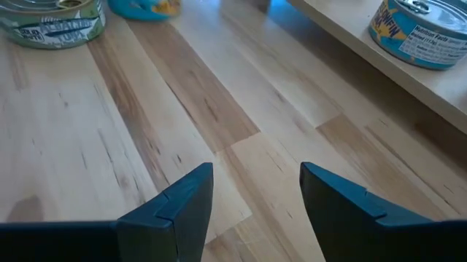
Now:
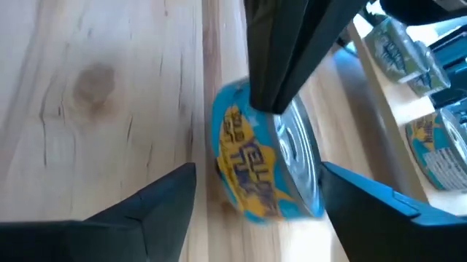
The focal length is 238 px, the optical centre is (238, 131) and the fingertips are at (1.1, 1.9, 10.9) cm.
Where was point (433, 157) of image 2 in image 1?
[411, 44]
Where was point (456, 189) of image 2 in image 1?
[459, 58]
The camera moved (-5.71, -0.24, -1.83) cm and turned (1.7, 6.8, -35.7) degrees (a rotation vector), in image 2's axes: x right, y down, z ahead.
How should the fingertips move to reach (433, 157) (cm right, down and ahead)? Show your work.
Match in image 1: (411, 44)
Lens distortion: small
Without the rotation = (411, 44) rotated by (-1.7, -6.8, 35.7) degrees = (386, 157)
Shift in x = 386 − 433 = -47 px
Pixels from centre = 386 − 238 = 148 px
Depth = (focal length × move right − pixels from centre × move ahead) / shift = (238 × (-5.71) − 148 × (-1.83)) / (-47) = (-1358.98 − (-270.84)) / (-47) = -1088.14 / (-47) = 23.2 cm
Right of the camera ≈ 19.3 cm
Down from the camera ≈ 2.5 cm
Offset = (right, down, depth) − fingertips = (19.3, 2.5, 23.2) − (1.1, 1.9, 10.9) = (18.2, 0.6, 12.3) cm
Between the fingers? no
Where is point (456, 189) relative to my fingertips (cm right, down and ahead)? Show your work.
Match in image 1: (459, 58)
Lens distortion: small
Without the rotation = (459, 58) rotated by (-1.7, -6.8, 35.7) degrees = (411, 192)
Shift in x = 411 − 456 = -45 px
Pixels from centre = 411 − 238 = 173 px
Depth = (focal length × move right − pixels from centre × move ahead) / shift = (238 × (-5.71) − 173 × (-1.83)) / (-45) = (-1358.98 − (-316.59)) / (-45) = -1042.39 / (-45) = 23.2 cm
Right of the camera ≈ 21.5 cm
Down from the camera ≈ 5.7 cm
Offset = (right, down, depth) − fingertips = (21.5, 5.7, 23.2) − (1.1, 1.9, 10.9) = (20.4, 3.8, 12.3) cm
Between the fingers? no
